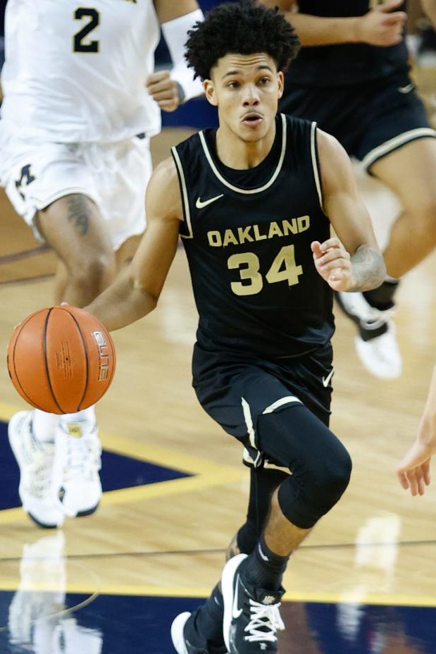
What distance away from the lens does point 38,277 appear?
1756cm

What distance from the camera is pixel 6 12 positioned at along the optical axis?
12.0 meters

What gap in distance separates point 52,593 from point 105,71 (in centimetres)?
247

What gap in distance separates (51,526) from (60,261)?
0.84 metres

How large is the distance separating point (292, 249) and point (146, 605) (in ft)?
4.70

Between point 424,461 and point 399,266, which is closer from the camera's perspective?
point 424,461

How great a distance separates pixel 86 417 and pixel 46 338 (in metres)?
2.40

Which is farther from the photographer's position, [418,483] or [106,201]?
[106,201]

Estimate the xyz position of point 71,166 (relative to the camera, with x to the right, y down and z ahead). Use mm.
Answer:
(-461, -505, 11808)

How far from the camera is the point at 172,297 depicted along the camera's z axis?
16.8 metres

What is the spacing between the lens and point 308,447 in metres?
8.18

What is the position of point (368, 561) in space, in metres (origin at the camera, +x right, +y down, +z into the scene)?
(0.42, 0.66, 10.52)

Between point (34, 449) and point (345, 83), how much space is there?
2.80 meters

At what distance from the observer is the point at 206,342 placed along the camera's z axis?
896 cm

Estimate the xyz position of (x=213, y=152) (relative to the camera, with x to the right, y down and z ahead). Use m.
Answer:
(-0.01, -0.41, 8.89)

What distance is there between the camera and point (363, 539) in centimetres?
1089

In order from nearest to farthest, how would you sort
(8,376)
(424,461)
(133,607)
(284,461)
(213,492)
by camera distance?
(424,461), (284,461), (133,607), (213,492), (8,376)

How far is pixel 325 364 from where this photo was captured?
9064 mm

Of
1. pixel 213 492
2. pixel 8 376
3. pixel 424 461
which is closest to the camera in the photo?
pixel 424 461

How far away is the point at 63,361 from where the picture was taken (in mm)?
8774

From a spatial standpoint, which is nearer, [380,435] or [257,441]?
[257,441]

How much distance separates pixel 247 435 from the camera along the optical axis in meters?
8.56

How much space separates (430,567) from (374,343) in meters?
3.69
